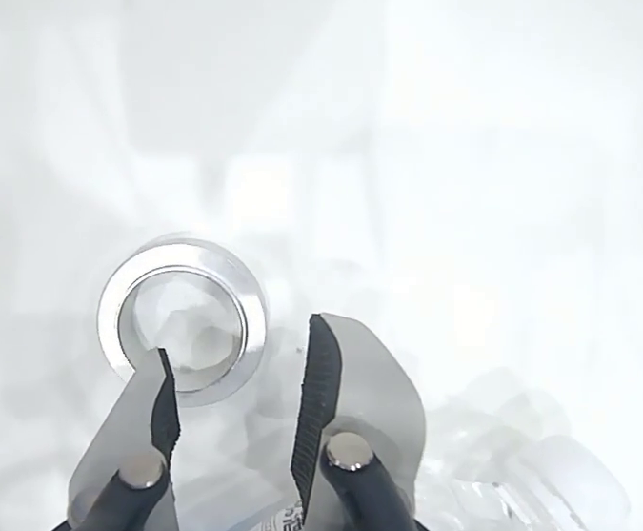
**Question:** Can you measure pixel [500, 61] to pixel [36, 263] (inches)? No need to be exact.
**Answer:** About 6 in apart.

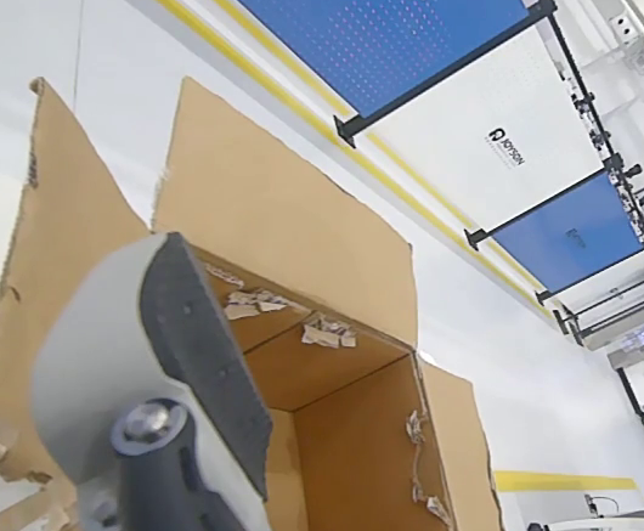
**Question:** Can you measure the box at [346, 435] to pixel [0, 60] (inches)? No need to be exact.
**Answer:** About 50 in apart.

